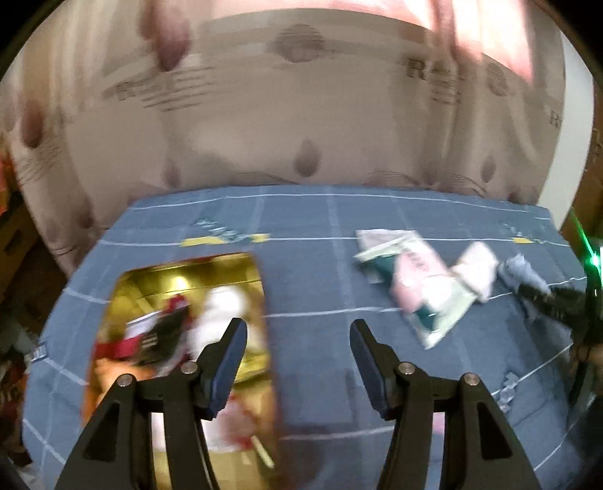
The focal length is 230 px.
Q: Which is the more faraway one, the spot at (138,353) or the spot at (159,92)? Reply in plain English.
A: Between the spot at (138,353) and the spot at (159,92), the more distant from the lens is the spot at (159,92).
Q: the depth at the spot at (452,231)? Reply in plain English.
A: From the lens, the spot at (452,231) is about 33.6 cm away.
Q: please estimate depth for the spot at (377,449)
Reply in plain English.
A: Seen from the camera, the spot at (377,449) lies at a depth of 13.0 cm.
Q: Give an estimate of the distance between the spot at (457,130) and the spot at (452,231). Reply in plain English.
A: The straight-line distance between the spot at (457,130) and the spot at (452,231) is 21.7 cm.
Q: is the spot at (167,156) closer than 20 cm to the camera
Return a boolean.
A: false
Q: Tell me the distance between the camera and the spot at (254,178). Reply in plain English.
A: The estimated depth of the spot at (254,178) from the camera is 43.5 cm.
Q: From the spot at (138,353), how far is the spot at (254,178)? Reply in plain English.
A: The actual distance between the spot at (138,353) and the spot at (254,178) is close to 38.0 cm.
